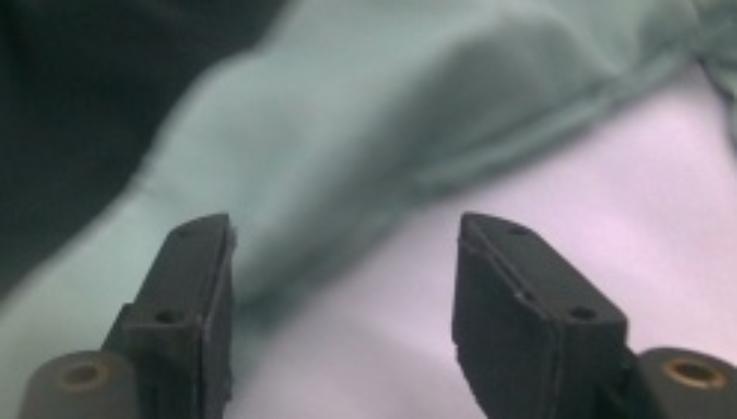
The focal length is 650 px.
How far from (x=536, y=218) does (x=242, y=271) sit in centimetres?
7.2

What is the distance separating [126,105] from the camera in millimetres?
138

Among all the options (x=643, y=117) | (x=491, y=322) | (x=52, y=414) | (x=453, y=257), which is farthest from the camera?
(x=643, y=117)

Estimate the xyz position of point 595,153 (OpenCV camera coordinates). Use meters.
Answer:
(0.054, -0.013, 0.163)

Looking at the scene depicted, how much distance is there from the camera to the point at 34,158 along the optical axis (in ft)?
0.436

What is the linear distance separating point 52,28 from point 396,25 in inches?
3.30

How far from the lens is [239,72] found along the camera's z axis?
0.127 meters

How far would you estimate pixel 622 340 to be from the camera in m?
0.073

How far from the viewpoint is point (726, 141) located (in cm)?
16.7

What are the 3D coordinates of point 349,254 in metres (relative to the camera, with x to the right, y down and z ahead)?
(-0.005, 0.010, 0.142)

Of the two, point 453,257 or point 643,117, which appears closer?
point 453,257

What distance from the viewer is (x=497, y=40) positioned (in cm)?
13.6

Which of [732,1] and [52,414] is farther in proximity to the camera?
[732,1]

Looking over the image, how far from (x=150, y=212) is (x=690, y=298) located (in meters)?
0.112

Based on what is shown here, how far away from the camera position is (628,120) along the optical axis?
0.169 metres

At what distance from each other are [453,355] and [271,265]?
4.1 centimetres

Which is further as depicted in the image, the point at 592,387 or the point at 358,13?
the point at 358,13

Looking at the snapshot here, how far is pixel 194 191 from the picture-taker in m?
0.114

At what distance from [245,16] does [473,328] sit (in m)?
0.104

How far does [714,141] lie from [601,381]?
115 mm

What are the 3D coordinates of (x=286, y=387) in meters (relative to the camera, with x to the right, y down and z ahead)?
(-0.016, 0.035, 0.126)

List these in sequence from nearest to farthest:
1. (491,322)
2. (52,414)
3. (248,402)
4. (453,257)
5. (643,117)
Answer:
1. (52,414)
2. (491,322)
3. (248,402)
4. (453,257)
5. (643,117)

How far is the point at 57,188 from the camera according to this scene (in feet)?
0.426
